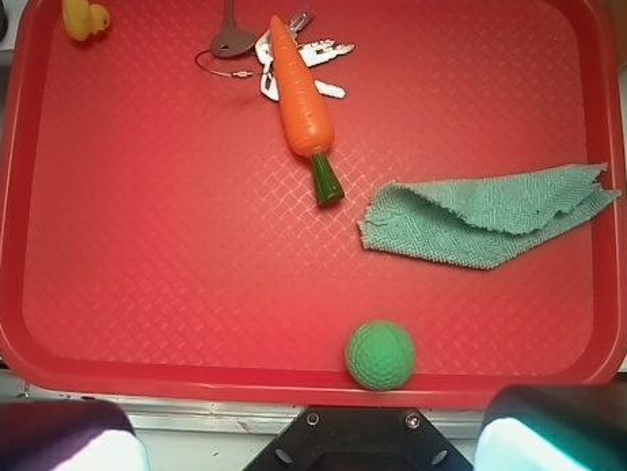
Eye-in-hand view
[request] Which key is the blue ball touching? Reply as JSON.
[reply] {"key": null, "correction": "The ball is green, and it isn't touching any key."}
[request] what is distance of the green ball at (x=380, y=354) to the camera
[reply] Around 25.3 cm.
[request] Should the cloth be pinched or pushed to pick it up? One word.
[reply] Pinch
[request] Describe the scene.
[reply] A red tray with a textured surface holds a few scattered items. A toy carrot lies over a bunch of keys near the top, with a small yellow duck in the upper left corner. A blue-green cloth with frayed edges lies on the right, and a green ball sits near the bottom edge, close to the gripper.
